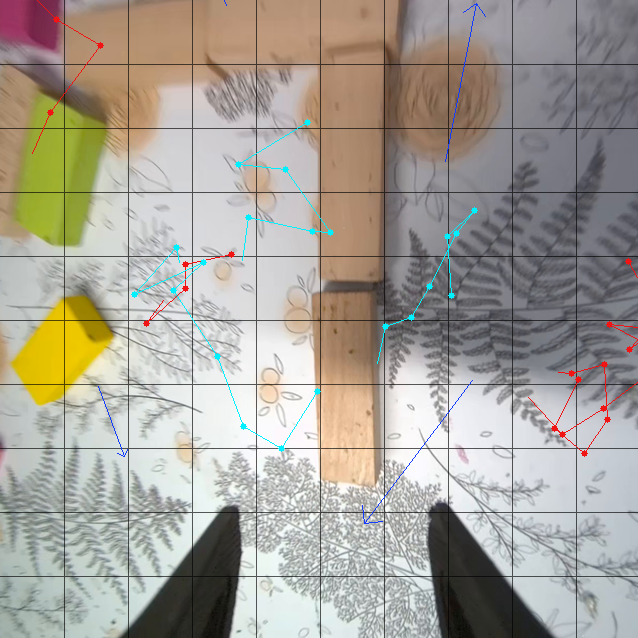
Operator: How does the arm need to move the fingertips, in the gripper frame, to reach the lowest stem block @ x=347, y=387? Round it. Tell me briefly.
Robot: You'd move 1 cm right, 0 cm up and 6 cm forward.
